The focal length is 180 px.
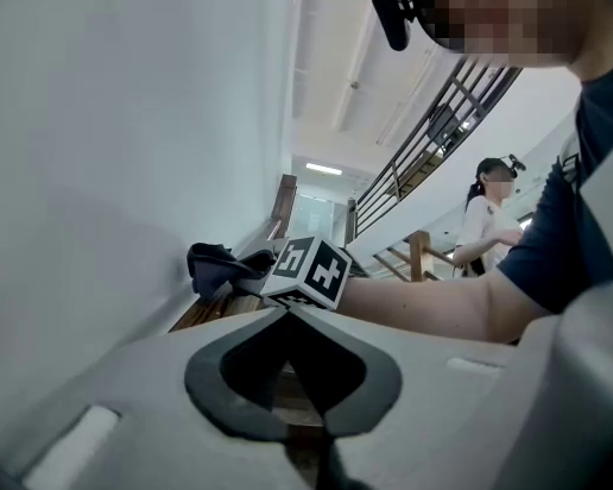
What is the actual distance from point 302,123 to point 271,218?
5196 millimetres

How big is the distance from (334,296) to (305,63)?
17.273 ft

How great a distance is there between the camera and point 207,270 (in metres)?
0.255

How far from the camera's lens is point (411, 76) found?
2.604 metres

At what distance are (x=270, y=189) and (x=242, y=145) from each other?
2.464 ft

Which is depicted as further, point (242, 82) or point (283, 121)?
point (283, 121)

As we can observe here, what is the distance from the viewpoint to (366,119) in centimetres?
427.7

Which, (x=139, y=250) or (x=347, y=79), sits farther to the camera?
(x=347, y=79)

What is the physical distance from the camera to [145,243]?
18.7 cm

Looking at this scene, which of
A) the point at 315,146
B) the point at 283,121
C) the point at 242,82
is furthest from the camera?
the point at 315,146

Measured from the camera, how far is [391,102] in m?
3.454

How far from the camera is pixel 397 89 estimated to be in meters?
3.043

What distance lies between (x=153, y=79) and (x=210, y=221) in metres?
0.310

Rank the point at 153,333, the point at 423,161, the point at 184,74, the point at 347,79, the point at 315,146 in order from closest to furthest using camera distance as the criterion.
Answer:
1. the point at 184,74
2. the point at 153,333
3. the point at 423,161
4. the point at 347,79
5. the point at 315,146

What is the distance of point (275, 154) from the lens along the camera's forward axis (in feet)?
3.269

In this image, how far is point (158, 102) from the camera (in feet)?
0.426

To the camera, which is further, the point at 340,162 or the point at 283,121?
the point at 340,162

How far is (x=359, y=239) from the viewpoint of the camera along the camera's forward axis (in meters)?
3.224

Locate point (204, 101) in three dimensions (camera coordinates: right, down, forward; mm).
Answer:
(-167, -234, 213)

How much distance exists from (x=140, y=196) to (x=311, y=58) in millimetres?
5086

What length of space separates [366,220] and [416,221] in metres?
1.773

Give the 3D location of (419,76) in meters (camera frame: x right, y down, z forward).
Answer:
(2.533, -3.468, 2.505)

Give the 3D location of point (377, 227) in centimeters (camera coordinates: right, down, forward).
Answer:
(108.8, -24.9, 266.9)
